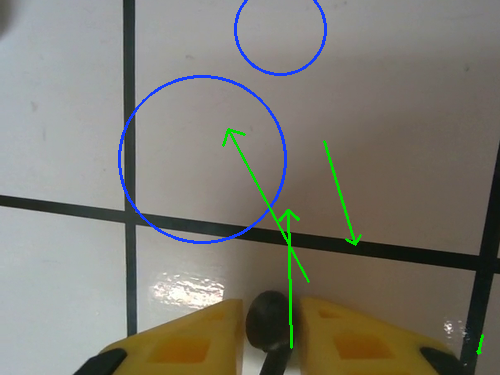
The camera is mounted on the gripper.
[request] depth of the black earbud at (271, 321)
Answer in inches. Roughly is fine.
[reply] In camera coordinates, the black earbud at (271, 321) has a depth of 4 inches.
